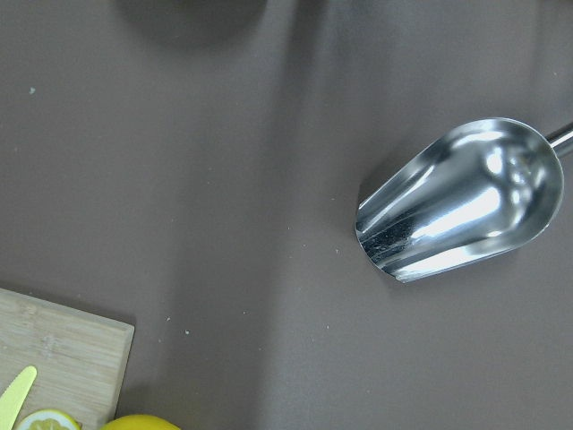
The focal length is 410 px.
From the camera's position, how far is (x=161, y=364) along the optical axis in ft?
1.145

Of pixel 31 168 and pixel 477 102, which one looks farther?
pixel 31 168

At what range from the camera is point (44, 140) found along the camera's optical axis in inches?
13.99

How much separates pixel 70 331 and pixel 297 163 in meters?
0.231

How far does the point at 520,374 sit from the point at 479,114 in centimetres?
21.0

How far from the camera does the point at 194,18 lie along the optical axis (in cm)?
34.5

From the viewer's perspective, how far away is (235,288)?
0.345m

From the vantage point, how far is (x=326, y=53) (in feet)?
1.108

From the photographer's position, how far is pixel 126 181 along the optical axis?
350mm

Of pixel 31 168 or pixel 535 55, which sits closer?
pixel 535 55

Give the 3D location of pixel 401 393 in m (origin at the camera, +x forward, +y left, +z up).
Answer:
(0.335, -0.092, -0.146)

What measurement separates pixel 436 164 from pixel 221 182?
0.170 m

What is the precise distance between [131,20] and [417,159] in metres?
0.263

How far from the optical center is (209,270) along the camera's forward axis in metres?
0.346

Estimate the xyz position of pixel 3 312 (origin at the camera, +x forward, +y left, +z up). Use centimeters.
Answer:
(34.1, 23.5, -8.2)

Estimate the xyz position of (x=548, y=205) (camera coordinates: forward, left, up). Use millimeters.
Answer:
(288, -182, 6)

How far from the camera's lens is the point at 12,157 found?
0.357 meters

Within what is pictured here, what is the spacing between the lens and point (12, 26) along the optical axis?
35.6cm

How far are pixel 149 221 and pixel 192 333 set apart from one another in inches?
3.97

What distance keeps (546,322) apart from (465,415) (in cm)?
9.9
